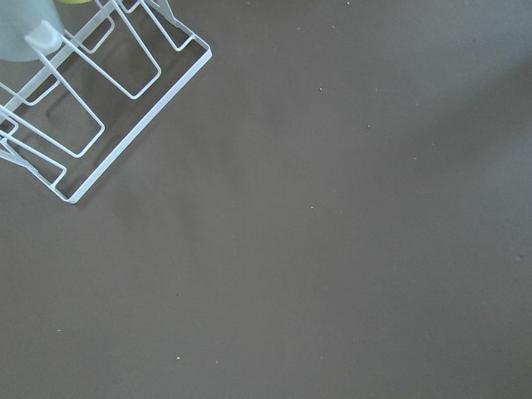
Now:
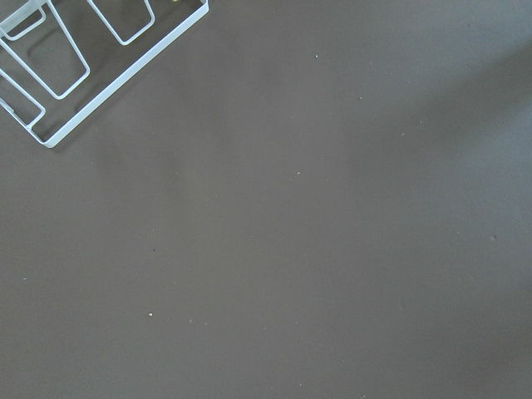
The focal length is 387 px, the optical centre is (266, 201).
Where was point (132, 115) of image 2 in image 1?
[147, 166]
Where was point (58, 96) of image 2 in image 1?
[77, 155]
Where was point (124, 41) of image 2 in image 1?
[134, 96]
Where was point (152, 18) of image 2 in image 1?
[158, 70]
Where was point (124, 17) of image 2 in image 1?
[132, 71]
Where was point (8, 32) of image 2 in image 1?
[27, 98]
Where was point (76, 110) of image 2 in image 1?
[95, 166]
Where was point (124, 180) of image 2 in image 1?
[144, 229]
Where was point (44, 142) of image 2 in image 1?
[68, 199]
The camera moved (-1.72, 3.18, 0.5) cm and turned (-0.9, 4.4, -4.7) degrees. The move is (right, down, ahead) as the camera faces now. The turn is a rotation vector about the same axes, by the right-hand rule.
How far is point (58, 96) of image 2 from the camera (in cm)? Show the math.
Match in image 1: (77, 155)
Lens distortion: small
Without the rotation = (77, 155) rotated by (0.9, -4.4, 4.7) degrees = (43, 129)
Shift in y = 129 - 96 = 33 px
Pixels from centre = 129 - 201 = -72 px
Depth = (focal length · move down - pixels from centre · move ahead) / shift = (387 · 3.18 - (-72) · 0.5) / 33 = (1230.66 - (-36)) / 33 = 1266.66 / 33 = 38.4 cm
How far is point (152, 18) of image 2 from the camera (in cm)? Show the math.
Match in image 1: (158, 70)
Lens distortion: small
Without the rotation = (158, 70) rotated by (0.9, -4.4, 4.7) degrees = (136, 50)
Shift in y = 50 - 18 = 32 px
Pixels from centre = 50 - 201 = -151 px
Depth = (focal length · move down - pixels from centre · move ahead) / shift = (387 · 3.18 - (-151) · 0.5) / 32 = (1230.66 - (-75.5)) / 32 = 1306.16 / 32 = 40.8 cm
